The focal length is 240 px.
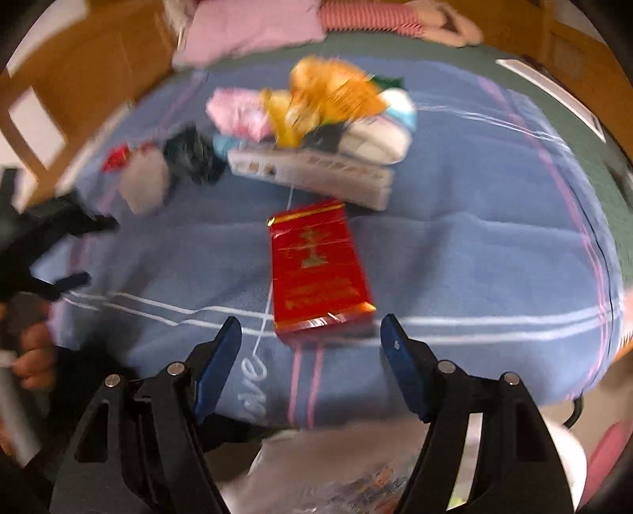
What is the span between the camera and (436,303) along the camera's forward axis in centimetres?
15.1

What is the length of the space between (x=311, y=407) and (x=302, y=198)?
167 millimetres

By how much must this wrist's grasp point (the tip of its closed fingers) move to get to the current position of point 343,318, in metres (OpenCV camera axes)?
(0.015, -0.004, -0.002)

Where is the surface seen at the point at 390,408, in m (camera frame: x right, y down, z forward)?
(0.048, 0.094, 0.125)

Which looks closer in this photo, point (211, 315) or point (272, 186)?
point (211, 315)

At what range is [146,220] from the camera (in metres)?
0.23

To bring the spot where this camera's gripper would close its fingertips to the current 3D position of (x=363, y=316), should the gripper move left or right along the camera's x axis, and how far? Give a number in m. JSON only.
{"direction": "right", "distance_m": 0.026}

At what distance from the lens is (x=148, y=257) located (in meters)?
0.20

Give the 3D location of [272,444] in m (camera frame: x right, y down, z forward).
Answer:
(-0.026, 0.120, 0.121)

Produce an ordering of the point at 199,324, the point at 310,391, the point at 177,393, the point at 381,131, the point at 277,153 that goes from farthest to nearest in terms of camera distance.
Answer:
the point at 381,131
the point at 277,153
the point at 199,324
the point at 310,391
the point at 177,393

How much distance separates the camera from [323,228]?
0.16m

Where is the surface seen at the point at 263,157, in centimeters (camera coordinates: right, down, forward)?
(-4.0, -8.0, 18.0)

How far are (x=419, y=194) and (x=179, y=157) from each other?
24.2 cm

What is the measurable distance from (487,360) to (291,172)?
0.21 metres

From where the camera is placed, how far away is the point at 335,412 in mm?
130

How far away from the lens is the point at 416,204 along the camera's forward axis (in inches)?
7.57

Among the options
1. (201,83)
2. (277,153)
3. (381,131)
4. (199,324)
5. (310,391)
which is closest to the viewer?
(310,391)

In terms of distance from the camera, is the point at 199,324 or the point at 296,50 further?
the point at 296,50

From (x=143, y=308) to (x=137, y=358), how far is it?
0.04 m

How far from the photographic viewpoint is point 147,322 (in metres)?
0.17

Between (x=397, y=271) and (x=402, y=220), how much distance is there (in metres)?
0.05

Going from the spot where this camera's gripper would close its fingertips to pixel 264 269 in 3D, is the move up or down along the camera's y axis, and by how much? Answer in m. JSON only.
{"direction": "up", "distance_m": 0.028}

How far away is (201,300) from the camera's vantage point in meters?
0.17

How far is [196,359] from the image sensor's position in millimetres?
80

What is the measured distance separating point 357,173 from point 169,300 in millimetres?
180

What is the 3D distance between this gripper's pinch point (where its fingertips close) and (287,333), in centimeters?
1.6

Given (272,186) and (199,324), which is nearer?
(199,324)
